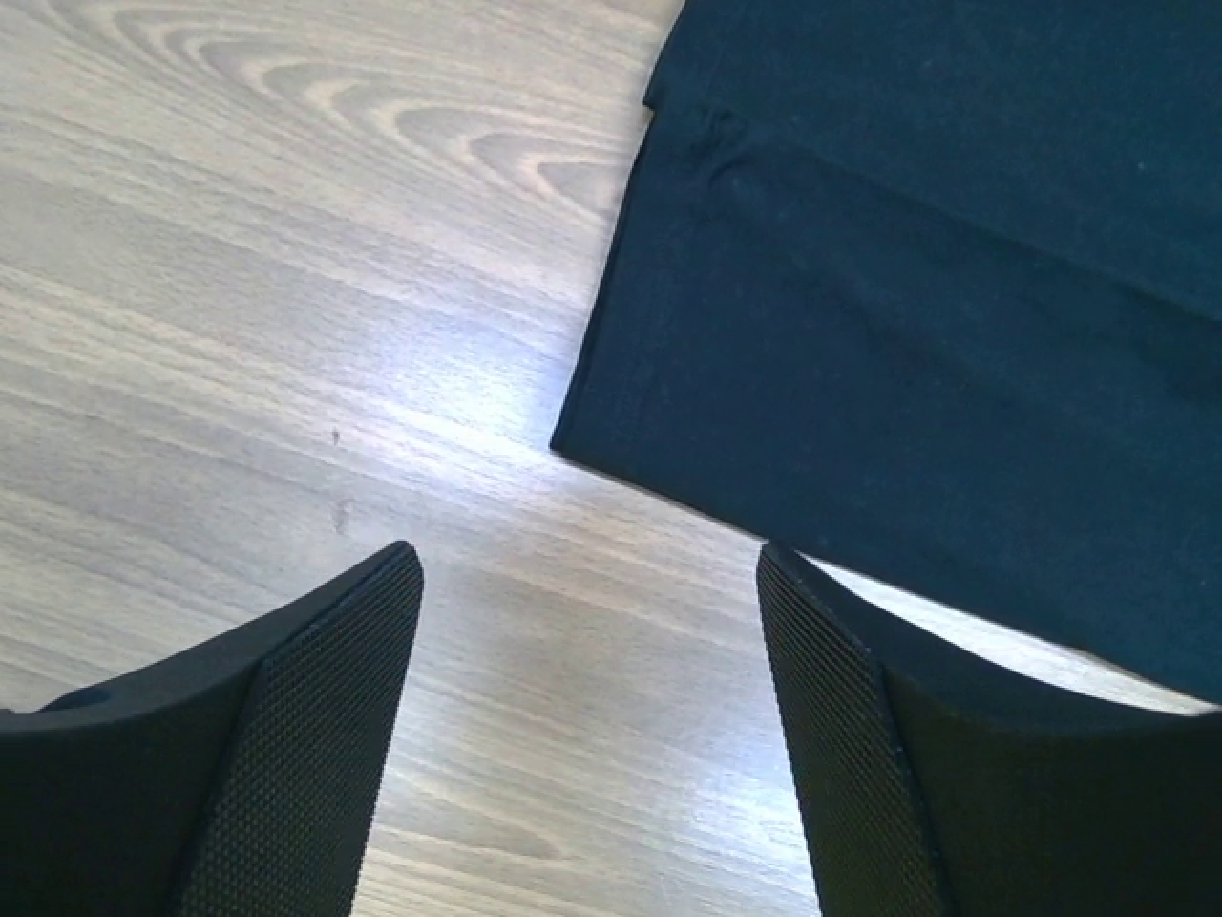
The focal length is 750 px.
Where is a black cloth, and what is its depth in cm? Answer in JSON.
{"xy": [969, 411], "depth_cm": 25.7}
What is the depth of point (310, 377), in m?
0.243
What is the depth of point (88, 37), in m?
0.242
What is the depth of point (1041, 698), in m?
0.075
